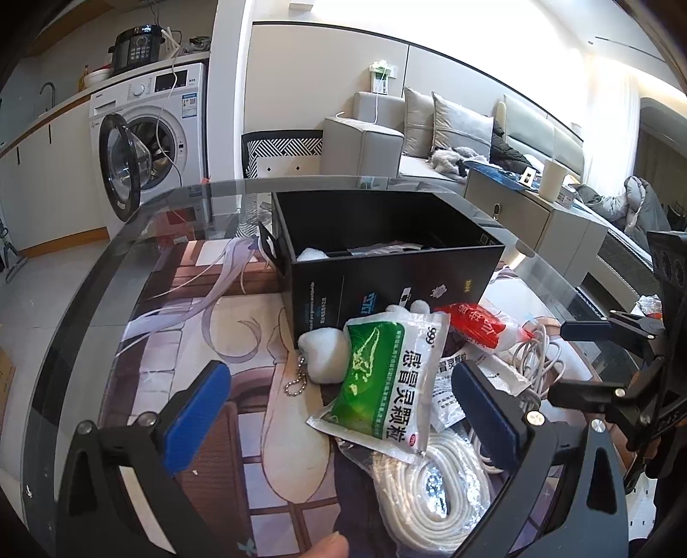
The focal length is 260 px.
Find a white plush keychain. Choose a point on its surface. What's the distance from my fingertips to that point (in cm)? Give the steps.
Where the fingertips would meet: at (341, 354), depth ~ 13.1 cm
White plush keychain: at (324, 354), depth ~ 15.9 cm
Ahead = object depth - fingertip depth = 15.9 - 13.1 = 2.8 cm
Right of the fingertips ~ -1.1 cm
Down from the fingertips ~ 0.8 cm
Straight-line distance = sqrt(ahead**2 + right**2 + down**2) = sqrt(2.8**2 + (-1.1)**2 + 0.8**2) = 3.1 cm
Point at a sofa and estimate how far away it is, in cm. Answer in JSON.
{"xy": [385, 134], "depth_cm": 90.8}
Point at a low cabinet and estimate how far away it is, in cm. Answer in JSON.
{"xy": [537, 223], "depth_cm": 64.4}
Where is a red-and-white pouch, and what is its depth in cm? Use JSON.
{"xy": [477, 324], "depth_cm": 17.1}
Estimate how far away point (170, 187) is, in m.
0.95
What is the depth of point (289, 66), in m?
1.17
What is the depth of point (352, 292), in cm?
16.6
